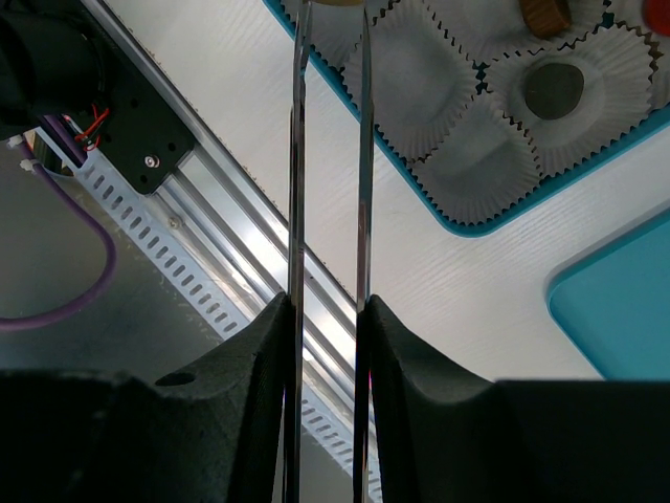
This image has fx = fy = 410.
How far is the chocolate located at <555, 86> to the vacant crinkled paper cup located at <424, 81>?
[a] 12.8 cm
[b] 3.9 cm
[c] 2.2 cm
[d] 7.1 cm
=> [d]
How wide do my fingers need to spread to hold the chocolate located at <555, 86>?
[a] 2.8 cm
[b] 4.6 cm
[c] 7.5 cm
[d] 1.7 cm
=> [a]
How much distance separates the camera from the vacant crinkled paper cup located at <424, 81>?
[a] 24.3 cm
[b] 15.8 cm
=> [a]
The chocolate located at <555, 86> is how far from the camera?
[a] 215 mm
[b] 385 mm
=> [a]
